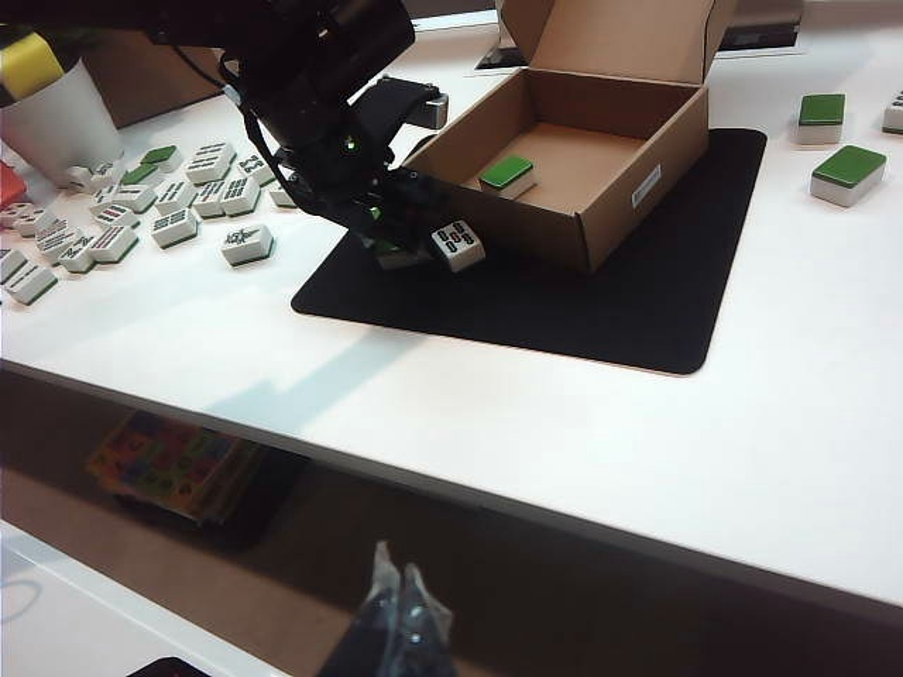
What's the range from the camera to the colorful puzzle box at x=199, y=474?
I'd estimate 129.2 cm.
